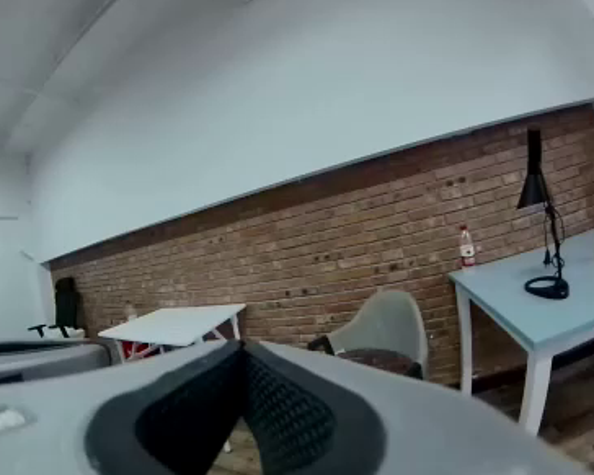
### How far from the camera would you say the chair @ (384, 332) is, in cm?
110.7 centimetres.

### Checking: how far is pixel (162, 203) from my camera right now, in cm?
153.1 centimetres.

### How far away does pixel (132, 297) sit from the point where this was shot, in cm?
186.9 centimetres.

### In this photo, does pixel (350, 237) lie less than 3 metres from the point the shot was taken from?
Yes.

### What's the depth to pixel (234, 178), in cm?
137.7 centimetres.

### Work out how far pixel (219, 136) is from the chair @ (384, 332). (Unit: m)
1.384 metres.

